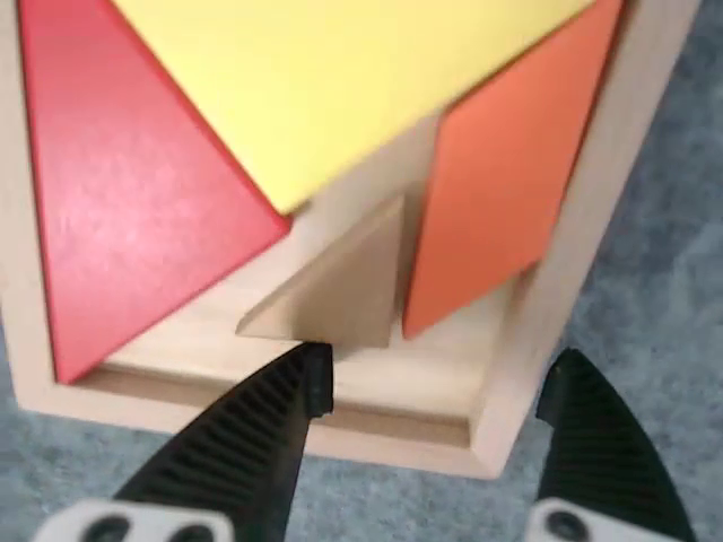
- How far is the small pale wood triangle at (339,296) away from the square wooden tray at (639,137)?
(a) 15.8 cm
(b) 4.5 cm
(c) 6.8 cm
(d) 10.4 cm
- c
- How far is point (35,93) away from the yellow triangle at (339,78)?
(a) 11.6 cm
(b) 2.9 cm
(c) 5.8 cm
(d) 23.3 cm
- c
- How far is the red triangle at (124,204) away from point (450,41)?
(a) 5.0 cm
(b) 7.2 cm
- b
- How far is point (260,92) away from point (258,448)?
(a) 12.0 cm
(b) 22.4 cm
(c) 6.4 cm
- c
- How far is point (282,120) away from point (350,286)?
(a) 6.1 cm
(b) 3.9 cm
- b
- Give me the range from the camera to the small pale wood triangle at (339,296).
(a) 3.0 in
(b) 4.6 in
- b
